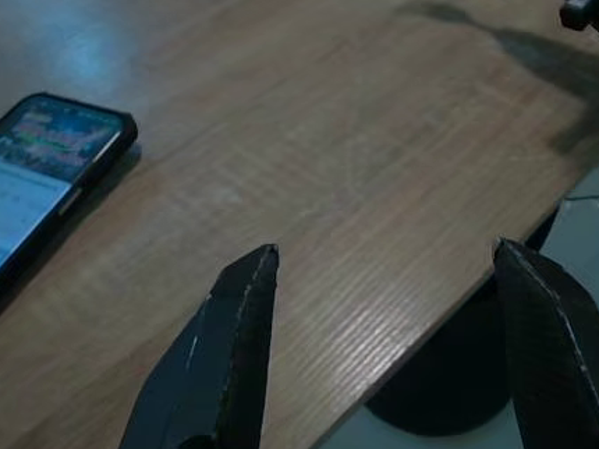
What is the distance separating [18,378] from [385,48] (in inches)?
9.50

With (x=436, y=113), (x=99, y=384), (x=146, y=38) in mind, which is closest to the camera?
(x=99, y=384)

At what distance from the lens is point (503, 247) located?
0.104 meters

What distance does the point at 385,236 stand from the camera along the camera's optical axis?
0.794ft

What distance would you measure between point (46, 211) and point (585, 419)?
0.233 meters

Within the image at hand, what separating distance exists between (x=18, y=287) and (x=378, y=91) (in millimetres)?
191

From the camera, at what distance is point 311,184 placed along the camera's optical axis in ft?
0.859

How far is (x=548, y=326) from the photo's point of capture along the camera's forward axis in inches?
3.26

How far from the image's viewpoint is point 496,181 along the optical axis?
0.845 feet

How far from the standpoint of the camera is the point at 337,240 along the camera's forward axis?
24.2cm

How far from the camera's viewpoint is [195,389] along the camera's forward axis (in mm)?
74

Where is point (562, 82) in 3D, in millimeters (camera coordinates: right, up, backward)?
(141, 76, -297)

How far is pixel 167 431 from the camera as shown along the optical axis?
69 millimetres

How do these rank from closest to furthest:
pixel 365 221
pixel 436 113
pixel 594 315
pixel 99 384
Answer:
pixel 594 315 < pixel 99 384 < pixel 365 221 < pixel 436 113

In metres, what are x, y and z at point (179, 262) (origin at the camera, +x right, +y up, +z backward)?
(-0.048, -0.015, -0.242)

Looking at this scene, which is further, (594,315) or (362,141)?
(362,141)

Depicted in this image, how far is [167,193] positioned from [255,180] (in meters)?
0.040

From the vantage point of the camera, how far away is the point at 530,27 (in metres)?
0.330

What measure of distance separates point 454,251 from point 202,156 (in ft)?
0.412

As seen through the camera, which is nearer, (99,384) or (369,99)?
(99,384)

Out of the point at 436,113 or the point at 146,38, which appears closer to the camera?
the point at 436,113

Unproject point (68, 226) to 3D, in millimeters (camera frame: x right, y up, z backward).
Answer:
(-100, -1, -259)

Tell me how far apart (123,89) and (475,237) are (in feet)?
0.665
